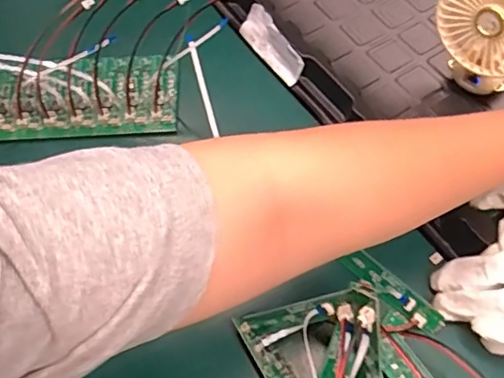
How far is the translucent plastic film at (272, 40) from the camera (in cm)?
47.9
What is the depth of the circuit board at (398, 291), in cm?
37.7
